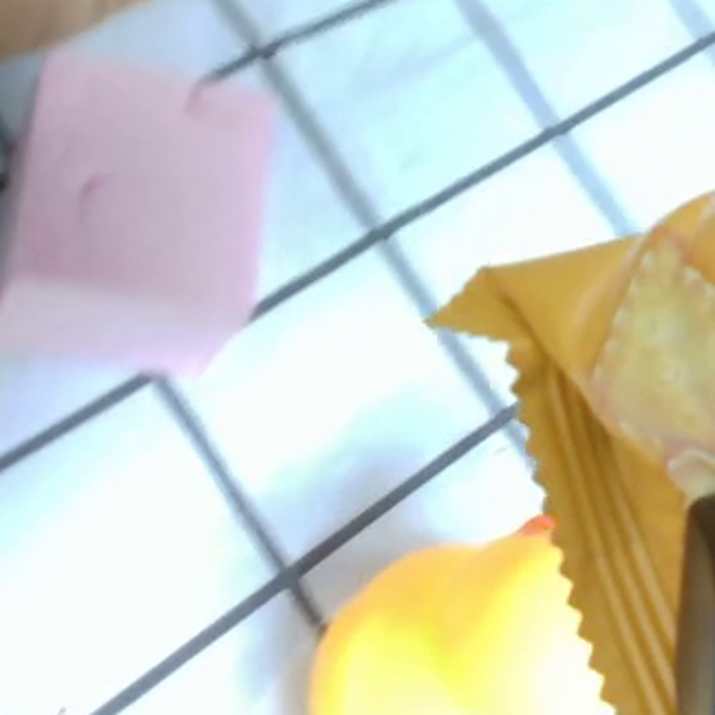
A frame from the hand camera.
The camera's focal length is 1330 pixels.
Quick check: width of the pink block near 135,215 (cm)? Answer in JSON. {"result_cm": 3.7}
